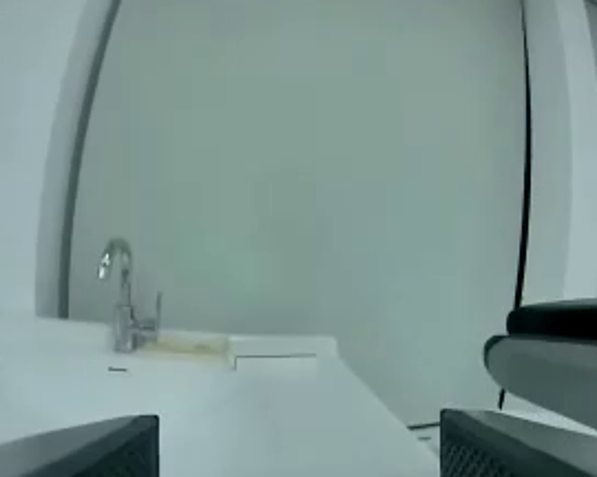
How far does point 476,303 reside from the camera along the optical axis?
1.039 m

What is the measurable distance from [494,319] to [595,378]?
1138 mm

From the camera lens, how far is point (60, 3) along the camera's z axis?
68.9cm

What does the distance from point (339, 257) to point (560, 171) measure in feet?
2.816

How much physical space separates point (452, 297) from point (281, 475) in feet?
2.879

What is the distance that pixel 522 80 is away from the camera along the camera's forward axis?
1088 mm

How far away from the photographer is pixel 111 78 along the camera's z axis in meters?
0.860

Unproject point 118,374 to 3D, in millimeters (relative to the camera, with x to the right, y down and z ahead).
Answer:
(-376, 279, 619)

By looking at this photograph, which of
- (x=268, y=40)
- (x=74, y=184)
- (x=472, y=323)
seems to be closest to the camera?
(x=74, y=184)

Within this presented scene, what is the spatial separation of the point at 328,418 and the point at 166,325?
0.564 metres

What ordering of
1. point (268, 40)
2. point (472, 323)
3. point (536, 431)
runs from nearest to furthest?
point (536, 431) → point (268, 40) → point (472, 323)

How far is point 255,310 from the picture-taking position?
92.1 cm

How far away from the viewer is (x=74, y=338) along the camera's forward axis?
0.667m

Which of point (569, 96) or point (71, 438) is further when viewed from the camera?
point (569, 96)

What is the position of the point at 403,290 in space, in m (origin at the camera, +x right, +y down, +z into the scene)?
(0.324, 0.160, 0.993)

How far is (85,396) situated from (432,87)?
4.229ft

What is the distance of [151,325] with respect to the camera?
68.8 cm

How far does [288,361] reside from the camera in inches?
28.51

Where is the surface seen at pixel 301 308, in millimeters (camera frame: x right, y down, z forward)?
(9, 200, 942)

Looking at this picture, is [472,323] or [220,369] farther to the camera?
[472,323]

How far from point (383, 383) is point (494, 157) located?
33.82 inches

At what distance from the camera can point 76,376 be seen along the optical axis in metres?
0.594
